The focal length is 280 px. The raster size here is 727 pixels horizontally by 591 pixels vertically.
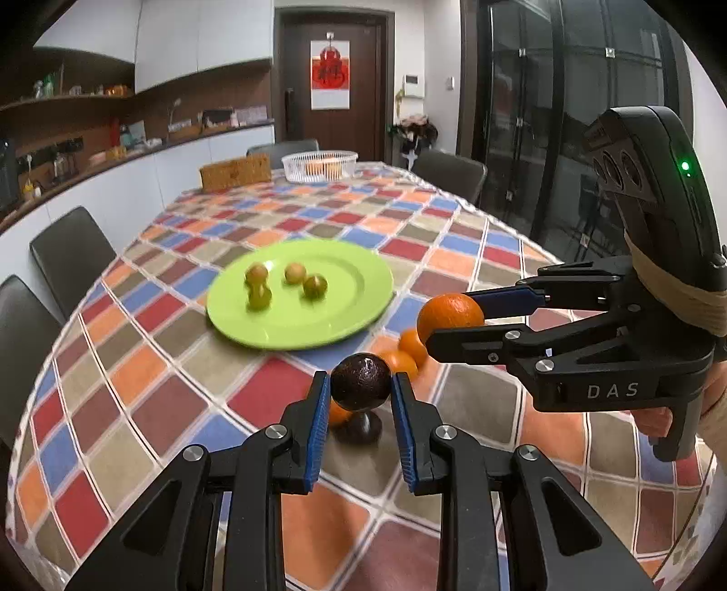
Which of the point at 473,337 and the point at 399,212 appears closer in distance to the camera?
the point at 473,337

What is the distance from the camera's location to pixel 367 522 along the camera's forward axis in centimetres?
14.0

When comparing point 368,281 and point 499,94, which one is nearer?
point 368,281

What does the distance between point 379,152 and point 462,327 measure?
251.8 centimetres

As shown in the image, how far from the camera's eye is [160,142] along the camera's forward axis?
1.399 m

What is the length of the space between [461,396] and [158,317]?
0.360 meters

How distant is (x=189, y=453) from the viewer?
0.064 m

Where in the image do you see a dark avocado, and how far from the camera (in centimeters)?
(361,382), 11.6 centimeters

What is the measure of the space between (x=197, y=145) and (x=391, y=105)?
1555 mm

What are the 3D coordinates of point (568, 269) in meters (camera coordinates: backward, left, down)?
(-0.149, -0.139, -0.027)

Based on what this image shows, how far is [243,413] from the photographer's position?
0.661 feet

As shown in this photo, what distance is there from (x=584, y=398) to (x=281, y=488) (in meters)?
0.100

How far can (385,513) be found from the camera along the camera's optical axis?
0.472 ft

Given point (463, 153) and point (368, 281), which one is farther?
point (463, 153)

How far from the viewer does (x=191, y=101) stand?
1373 mm

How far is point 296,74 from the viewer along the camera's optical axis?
1649mm

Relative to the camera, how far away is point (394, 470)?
6.64 inches

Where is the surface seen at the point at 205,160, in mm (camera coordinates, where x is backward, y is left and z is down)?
(-1520, 1079, -1030)
